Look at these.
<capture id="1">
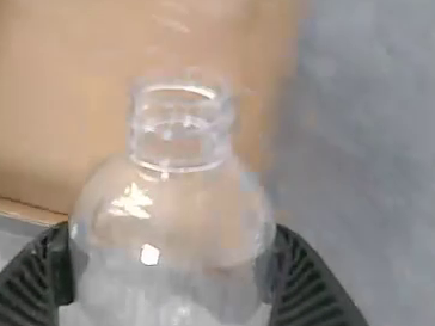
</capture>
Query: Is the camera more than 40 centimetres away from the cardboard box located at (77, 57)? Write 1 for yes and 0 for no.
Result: 0
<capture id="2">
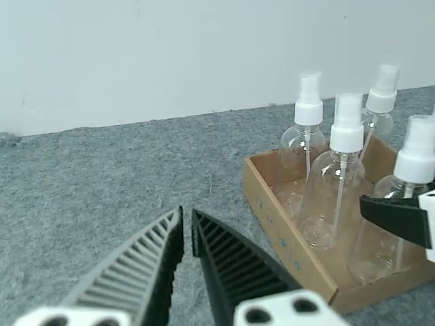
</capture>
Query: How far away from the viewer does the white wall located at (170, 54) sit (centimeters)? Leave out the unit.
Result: 41.4
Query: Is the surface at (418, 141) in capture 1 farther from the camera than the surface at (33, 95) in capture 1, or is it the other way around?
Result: surface at (418, 141) in capture 1
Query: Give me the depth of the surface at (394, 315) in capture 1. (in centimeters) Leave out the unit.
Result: 31.0
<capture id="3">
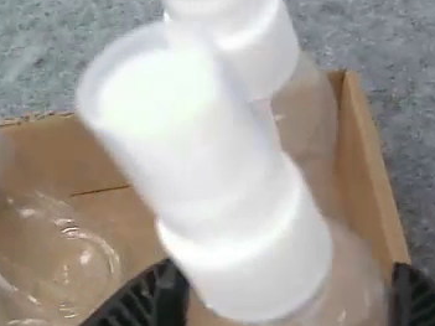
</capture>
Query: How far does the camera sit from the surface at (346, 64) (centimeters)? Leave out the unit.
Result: 23.5
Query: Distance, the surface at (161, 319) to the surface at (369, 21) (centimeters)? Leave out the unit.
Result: 17.5
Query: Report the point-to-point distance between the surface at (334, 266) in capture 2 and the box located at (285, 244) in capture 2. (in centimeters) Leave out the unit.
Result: 5.0
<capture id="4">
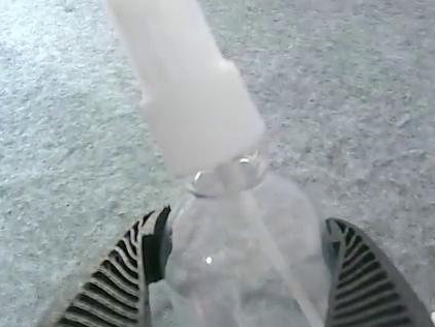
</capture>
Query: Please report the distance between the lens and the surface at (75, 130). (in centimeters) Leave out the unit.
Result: 39.5
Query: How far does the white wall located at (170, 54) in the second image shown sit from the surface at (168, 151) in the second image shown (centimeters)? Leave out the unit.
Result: 14.1
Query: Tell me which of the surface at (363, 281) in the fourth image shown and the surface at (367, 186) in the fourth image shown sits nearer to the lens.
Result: surface at (363, 281) in the fourth image shown
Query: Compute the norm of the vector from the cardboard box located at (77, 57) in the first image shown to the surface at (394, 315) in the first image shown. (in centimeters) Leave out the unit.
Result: 22.3
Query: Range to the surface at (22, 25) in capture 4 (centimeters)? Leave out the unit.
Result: 53.3
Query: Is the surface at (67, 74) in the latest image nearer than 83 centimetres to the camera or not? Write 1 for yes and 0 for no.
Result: 1
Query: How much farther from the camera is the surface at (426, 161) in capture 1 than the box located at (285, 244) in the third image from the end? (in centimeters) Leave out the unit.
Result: 7.6
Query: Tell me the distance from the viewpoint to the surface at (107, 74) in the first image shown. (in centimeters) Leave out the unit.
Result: 28.5
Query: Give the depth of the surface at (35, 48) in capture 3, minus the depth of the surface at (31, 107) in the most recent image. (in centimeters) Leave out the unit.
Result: -16.0
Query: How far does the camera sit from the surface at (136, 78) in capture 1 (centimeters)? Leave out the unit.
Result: 28.9
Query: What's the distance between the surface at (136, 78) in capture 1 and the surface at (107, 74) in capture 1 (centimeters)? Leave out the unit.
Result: 1.6
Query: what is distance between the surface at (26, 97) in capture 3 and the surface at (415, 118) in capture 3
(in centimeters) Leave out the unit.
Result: 17.0
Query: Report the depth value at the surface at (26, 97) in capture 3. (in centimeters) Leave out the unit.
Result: 25.9
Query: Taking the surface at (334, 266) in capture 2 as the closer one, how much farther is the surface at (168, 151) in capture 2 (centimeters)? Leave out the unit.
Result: 10.3
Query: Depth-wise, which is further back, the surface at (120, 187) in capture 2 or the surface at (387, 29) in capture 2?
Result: surface at (387, 29) in capture 2
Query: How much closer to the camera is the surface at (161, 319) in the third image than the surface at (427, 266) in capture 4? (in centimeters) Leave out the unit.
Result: 16.0
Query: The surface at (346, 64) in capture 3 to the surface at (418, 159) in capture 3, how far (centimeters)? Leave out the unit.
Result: 5.0
